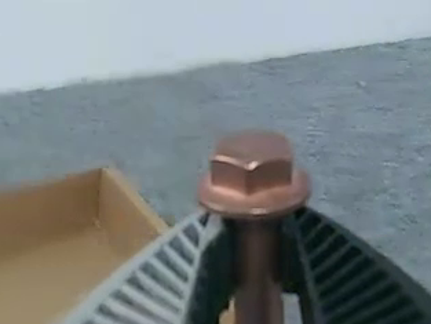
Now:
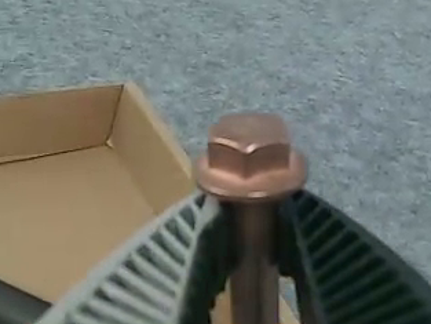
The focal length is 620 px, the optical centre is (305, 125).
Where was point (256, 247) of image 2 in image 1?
moved
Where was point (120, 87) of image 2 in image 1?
[99, 171]
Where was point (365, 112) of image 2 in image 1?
[340, 160]
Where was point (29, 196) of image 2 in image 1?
[24, 286]
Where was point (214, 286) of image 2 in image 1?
on the gripper
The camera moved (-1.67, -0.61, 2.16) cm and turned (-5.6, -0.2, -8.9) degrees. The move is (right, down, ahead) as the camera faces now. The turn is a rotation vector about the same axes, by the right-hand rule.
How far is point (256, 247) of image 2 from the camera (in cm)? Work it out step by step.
Match in image 1: it moved, so can't triangulate
Depth by eye ≈ 11.5 cm
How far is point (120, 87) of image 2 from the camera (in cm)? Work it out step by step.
Match in image 1: (99, 171)
Lens distortion: small
Corrected for the turn = (99, 171) rotated by (5.6, 0.2, 8.9) degrees = (101, 78)
Parallax in x = 101 − 120 = -19 px
Pixels from centre = 101 − 305 = -204 px
Depth = (focal length × move right − pixels from centre × move ahead) ÷ parallax = (620 × (-1.67) − (-204) × 2.16) ÷ (-19) = (-1035.4 − (-440.64)) ÷ (-19) = -594.76 ÷ (-19) = 31.3 cm
